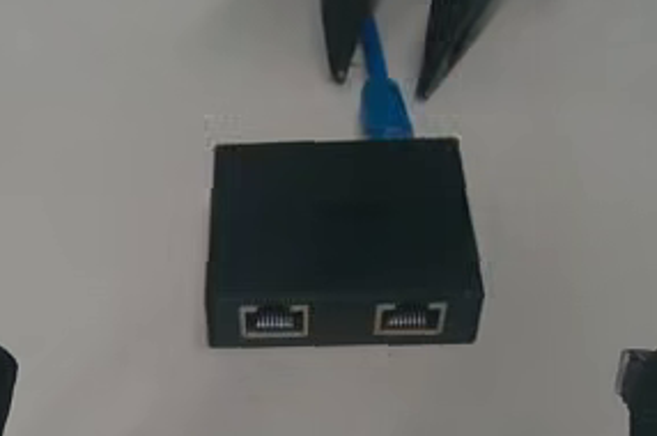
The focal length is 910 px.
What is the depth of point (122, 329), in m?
0.188
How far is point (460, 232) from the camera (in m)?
0.177
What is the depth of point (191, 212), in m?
0.208
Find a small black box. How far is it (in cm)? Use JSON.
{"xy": [341, 239], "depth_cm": 17.8}
